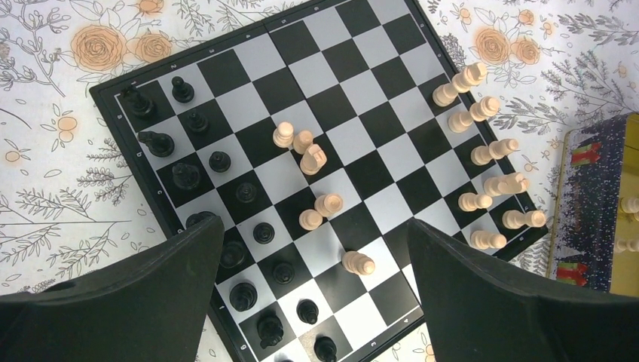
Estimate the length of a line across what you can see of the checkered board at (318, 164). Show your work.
Actual span ~ 27.6 cm
Opposite edges: (245, 28), (409, 330)
Apparent span = sqrt((409 - 245)**2 + (330 - 28)**2) = 344 px
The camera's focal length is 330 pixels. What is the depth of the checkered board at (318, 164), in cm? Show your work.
Distance = focal length * actual span / apparent span = 330 * 27.6 / 344 = 26.5 cm
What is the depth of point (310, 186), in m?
0.25
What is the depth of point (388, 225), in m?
0.26
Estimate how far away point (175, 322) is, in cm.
10.1
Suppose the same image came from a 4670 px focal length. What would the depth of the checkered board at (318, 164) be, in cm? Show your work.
Distance = focal length * actual span / apparent span = 4670 * 27.6 / 344 = 374.7 cm
